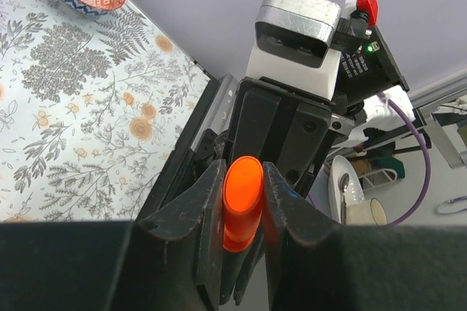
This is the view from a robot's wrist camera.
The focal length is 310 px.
> Is the gap between the fingertips and the bright orange pen cap at <242, 192> smaller than 3 inches?
a: No
b: Yes
b: Yes
